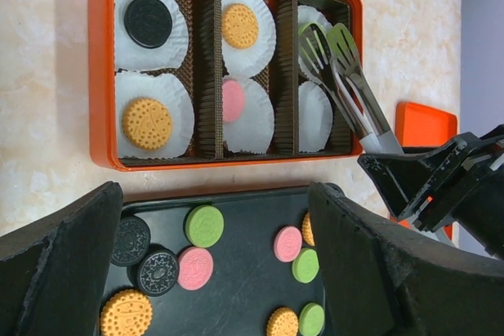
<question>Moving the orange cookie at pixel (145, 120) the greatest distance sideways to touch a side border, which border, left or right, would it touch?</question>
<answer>Right.</answer>
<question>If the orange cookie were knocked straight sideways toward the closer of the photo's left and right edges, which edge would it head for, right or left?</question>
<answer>Left.</answer>
